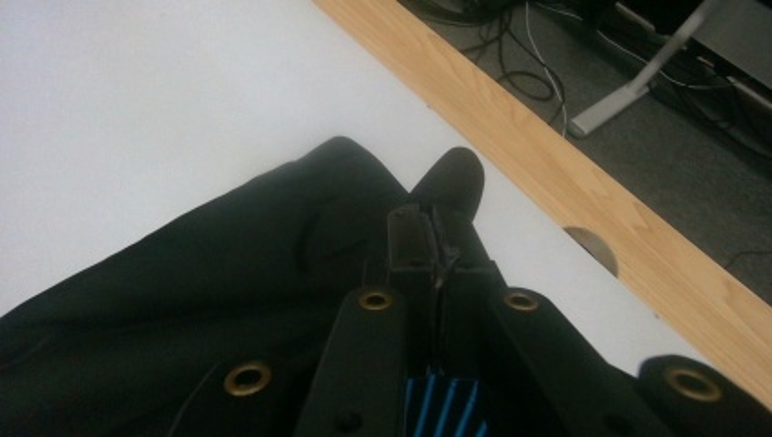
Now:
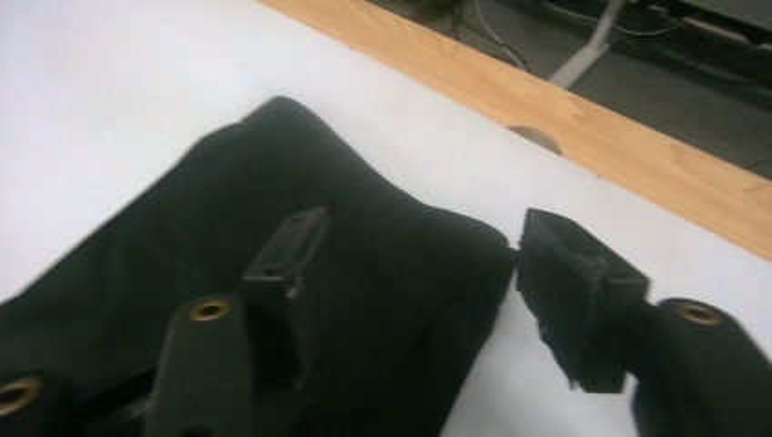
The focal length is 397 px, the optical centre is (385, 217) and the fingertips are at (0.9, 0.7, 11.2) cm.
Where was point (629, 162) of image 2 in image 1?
[680, 292]
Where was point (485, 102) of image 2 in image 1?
[547, 191]
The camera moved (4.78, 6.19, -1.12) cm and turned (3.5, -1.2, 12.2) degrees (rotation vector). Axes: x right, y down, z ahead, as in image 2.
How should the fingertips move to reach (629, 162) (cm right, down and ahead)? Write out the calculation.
In image 1: (680, 292)
Lens distortion: small
Corrected for the turn = (680, 292) rotated by (-3.5, 1.2, -12.2) degrees = (708, 252)
Shift in y = 252 − 162 = 90 px
Pixels from centre = 252 − 217 = 35 px
Depth = (focal length × move down − pixels from centre × move ahead) ÷ shift = (397 × 6.19 − 35 × (-1.12)) ÷ 90 = (2457.43 − (-39.2)) ÷ 90 = 2496.63 ÷ 90 = 27.7 cm
Right of the camera = (x − centre x) × depth ÷ focal length = (629 − 385) × 27.7 ÷ 397 = 17.0 cm
Down from the camera = (y − centre y) × depth ÷ focal length = (162 − 217) × 27.7 ÷ 397 = -3.8 cm
Offset = (right, down, depth) − fingertips = (17.0, -3.8, 27.7) − (0.9, 0.7, 11.2) = (16.1, -4.5, 16.5) cm
Between the fingers? no
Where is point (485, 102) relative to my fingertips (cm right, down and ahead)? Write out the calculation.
In image 1: (547, 191)
Lens distortion: small
Corrected for the turn = (547, 191) rotated by (-3.5, 1.2, -12.2) degrees = (549, 180)
Shift in y = 180 − 102 = 78 px
Pixels from centre = 180 − 217 = -37 px
Depth = (focal length × move down − pixels from centre × move ahead) ÷ shift = (397 × 6.19 − (-37) × (-1.12)) ÷ 78 = (2457.43 − 41.44) ÷ 78 = 2415.99 ÷ 78 = 31.0 cm
Right of the camera = (x − centre x) × depth ÷ focal length = (485 − 385) × 31.0 ÷ 397 = 7.8 cm
Down from the camera = (y − centre y) × depth ÷ focal length = (102 − 217) × 31.0 ÷ 397 = -9.0 cm
Offset = (right, down, depth) − fingertips = (7.8, -9.0, 31.0) − (0.9, 0.7, 11.2) = (6.9, -9.7, 19.8) cm
Between the fingers? no
